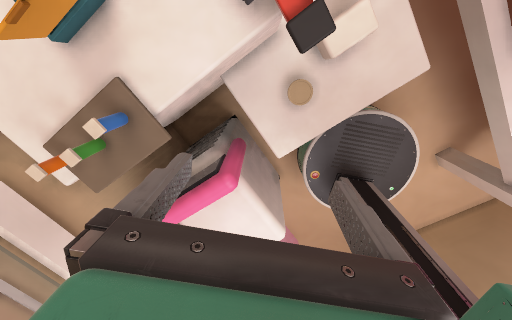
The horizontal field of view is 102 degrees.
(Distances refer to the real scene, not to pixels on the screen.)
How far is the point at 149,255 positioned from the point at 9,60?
0.660 meters

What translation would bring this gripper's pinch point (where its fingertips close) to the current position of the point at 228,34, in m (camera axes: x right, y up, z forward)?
(-0.058, 0.257, 0.240)

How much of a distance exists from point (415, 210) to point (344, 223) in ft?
5.749

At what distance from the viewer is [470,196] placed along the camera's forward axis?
1420mm

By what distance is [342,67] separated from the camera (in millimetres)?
628

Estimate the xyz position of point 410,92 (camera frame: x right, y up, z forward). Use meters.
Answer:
(0.860, 0.376, 1.162)

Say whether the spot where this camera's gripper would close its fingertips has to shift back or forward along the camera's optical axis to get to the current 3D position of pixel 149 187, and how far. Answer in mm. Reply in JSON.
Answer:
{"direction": "back", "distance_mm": 53}

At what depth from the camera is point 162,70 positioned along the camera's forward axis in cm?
43.6

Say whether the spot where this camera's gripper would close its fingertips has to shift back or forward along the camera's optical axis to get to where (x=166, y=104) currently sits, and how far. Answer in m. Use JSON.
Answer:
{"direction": "forward", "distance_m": 0.302}

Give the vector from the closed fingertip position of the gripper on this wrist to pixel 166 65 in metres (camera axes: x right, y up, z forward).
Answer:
(-0.190, 0.209, 0.267)

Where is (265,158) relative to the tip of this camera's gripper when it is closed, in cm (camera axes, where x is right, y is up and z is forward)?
(5.3, 2.4, 111.4)

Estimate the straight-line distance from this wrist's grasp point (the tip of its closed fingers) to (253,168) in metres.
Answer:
0.804

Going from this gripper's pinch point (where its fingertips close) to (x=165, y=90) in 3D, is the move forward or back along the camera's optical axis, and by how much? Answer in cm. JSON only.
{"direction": "forward", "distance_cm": 28.8}

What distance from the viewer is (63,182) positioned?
561mm

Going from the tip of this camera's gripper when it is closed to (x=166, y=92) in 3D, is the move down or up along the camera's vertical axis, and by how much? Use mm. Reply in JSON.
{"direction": "up", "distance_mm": 161}

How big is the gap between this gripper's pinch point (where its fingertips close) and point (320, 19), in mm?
271

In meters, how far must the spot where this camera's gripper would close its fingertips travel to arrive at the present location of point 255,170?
0.814

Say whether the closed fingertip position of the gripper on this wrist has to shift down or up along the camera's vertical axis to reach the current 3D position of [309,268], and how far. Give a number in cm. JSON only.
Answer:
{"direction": "down", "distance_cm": 2.1}

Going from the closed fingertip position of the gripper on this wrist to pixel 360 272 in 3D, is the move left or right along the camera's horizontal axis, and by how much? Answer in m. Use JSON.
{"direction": "right", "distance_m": 0.030}

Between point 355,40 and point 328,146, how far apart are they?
1.862 ft
